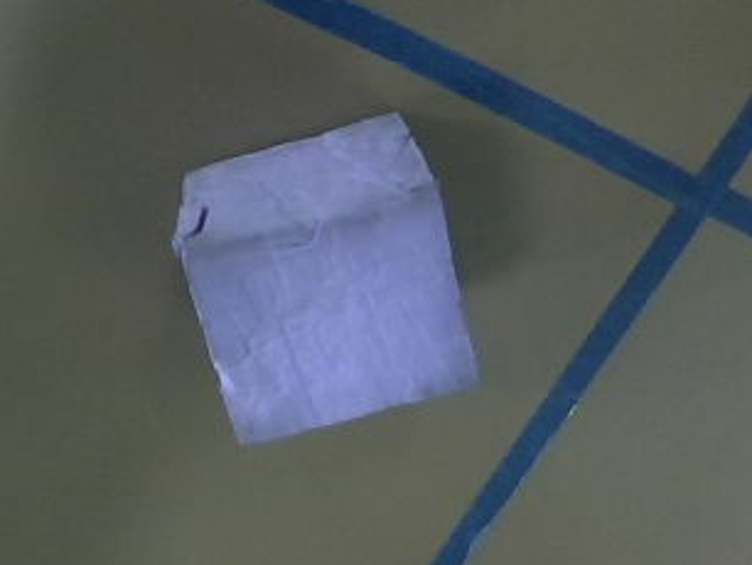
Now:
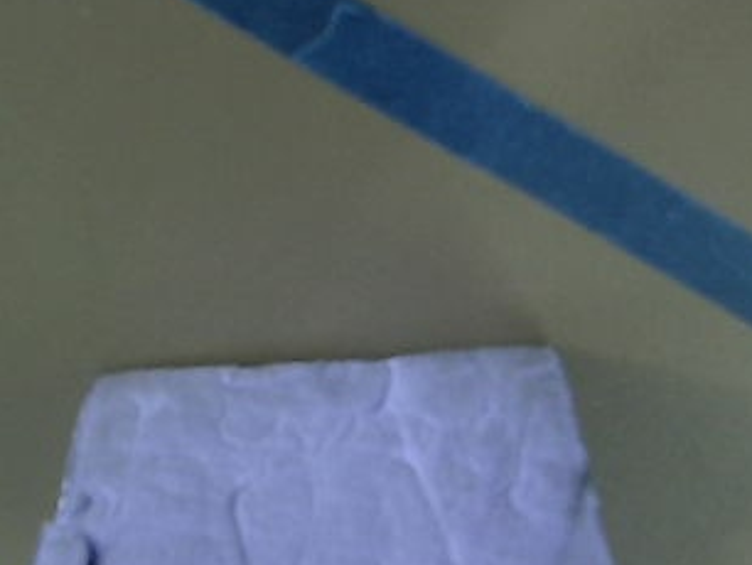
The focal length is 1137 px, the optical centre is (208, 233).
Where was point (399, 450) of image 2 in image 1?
[330, 153]
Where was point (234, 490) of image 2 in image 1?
[261, 180]
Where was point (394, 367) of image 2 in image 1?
[326, 134]
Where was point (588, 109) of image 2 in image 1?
out of view
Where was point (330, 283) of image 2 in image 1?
[289, 103]
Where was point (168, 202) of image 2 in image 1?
[211, 69]
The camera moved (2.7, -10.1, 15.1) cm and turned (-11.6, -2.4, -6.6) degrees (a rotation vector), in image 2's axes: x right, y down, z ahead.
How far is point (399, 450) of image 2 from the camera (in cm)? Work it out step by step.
Same point in image 1: (330, 153)
Lens distortion: small
Without the rotation = (330, 153) rotated by (11.6, 2.4, 6.6) degrees = (406, -67)
Shift in y = -67 - 450 = -517 px
Pixels from centre = -67 - 233 = -300 px
Depth = (focal length * move down - pixels from centre * move ahead) / shift = (1137 * (-10.1) - (-300) * 15.1) / (-517) = (-11483.7 - (-4530)) / (-517) = -6953.7 / (-517) = 13.5 cm
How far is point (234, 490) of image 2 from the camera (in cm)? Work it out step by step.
Same point in image 1: (261, 180)
Lens distortion: small
Without the rotation = (261, 180) rotated by (11.6, 2.4, 6.6) degrees = (331, -47)
Shift in y = -47 - 490 = -537 px
Pixels from centre = -47 - 233 = -280 px
Depth = (focal length * move down - pixels from centre * move ahead) / shift = (1137 * (-10.1) - (-280) * 15.1) / (-537) = (-11483.7 - (-4228)) / (-537) = -7255.7 / (-537) = 13.5 cm
